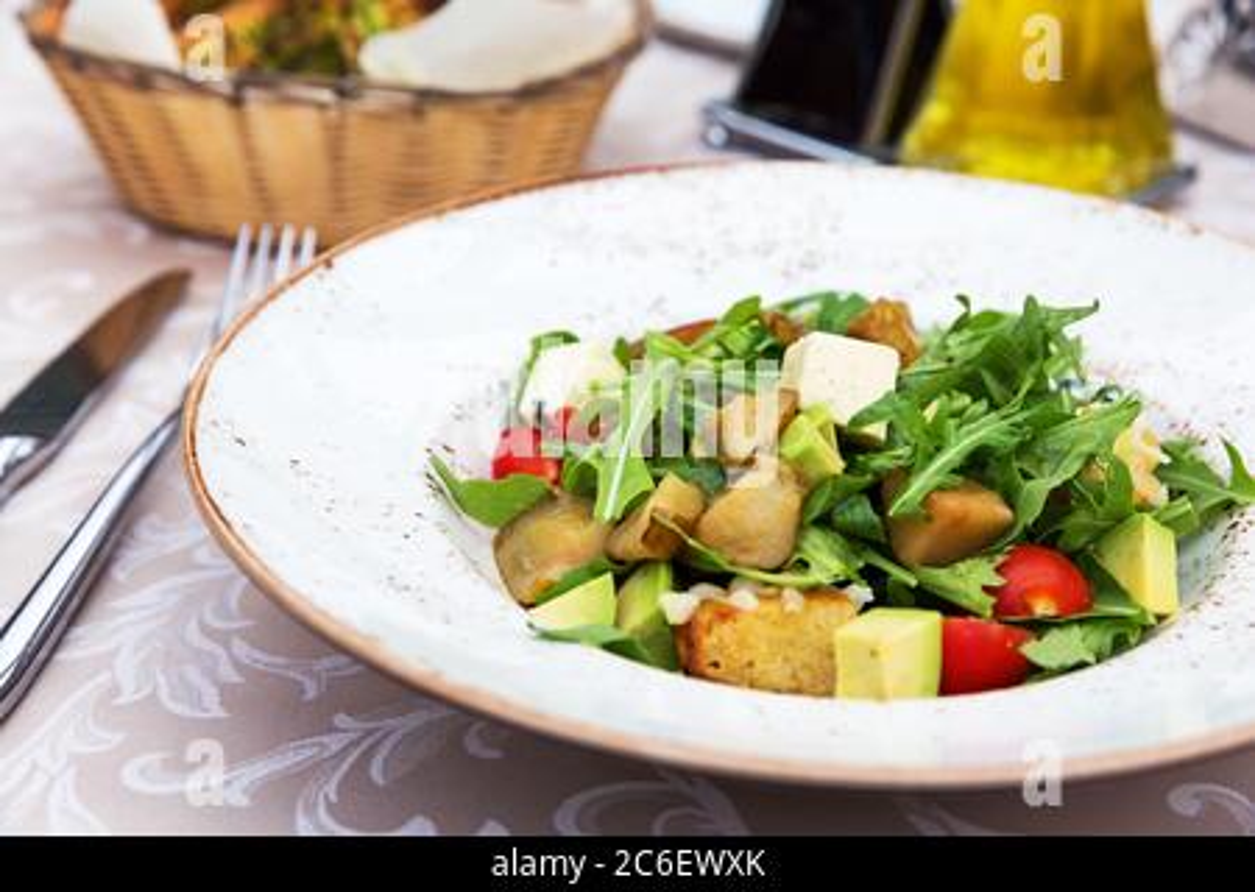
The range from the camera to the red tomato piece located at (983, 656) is 0.502 m.
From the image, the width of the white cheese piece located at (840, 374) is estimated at 0.023 m.
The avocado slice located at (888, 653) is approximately 0.020 m in width.
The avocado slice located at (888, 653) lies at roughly 0.480 m from the camera.
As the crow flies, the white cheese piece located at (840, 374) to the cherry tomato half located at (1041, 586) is 0.061 m.
